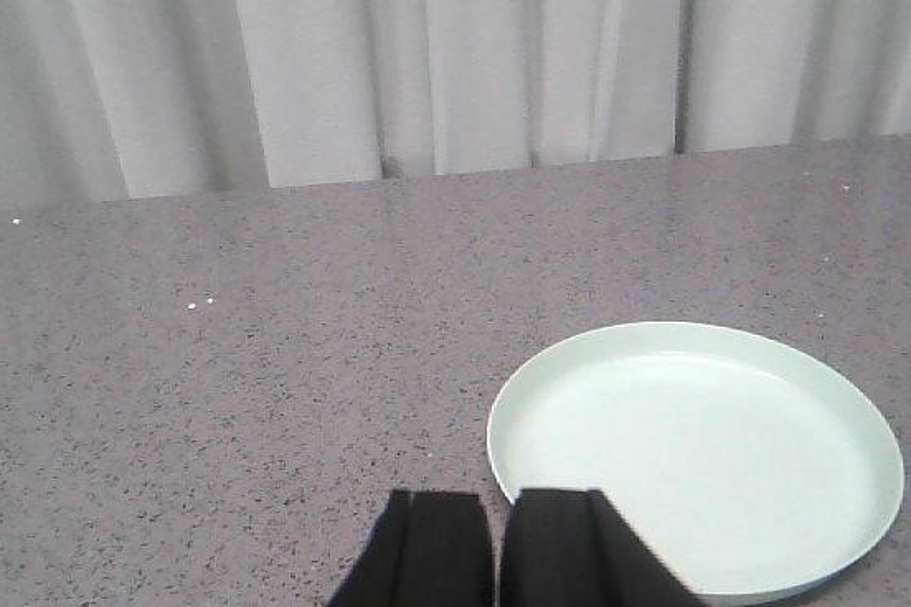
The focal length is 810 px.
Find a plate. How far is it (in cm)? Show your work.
Position in the image: (751, 465)
Endpoints: (529, 360), (877, 541)
Span in pixels = sqrt((877 - 529)^2 + (541 - 360)^2) = 392 px
Real span ≈ 18.2 cm
Distance from the camera = focal length * real span / span in pixels = 810 * 18.2 / 392 = 37.6 cm
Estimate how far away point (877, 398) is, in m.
0.420
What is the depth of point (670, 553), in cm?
33.9
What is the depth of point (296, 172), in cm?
67.6
